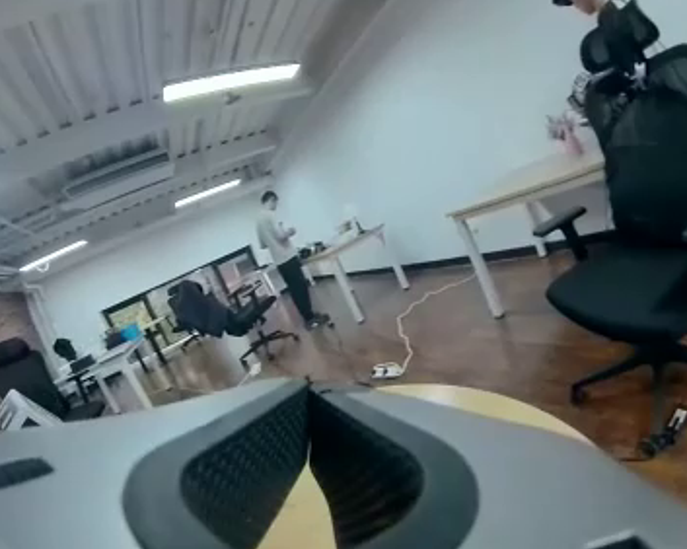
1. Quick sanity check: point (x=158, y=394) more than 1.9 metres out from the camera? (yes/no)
Yes
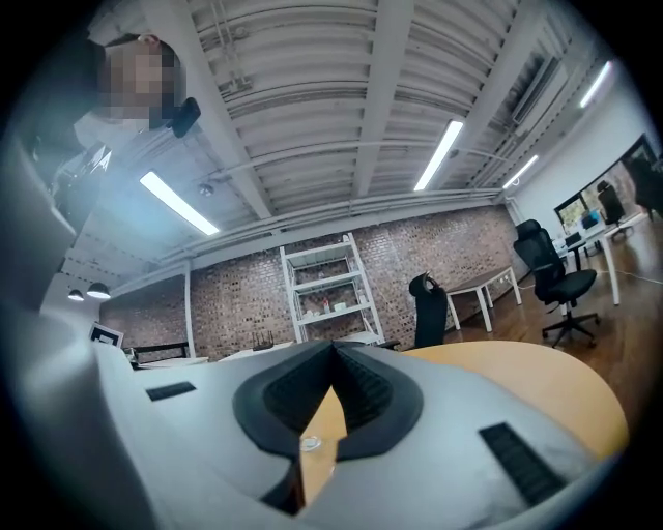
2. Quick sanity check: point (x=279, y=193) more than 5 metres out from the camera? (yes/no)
No
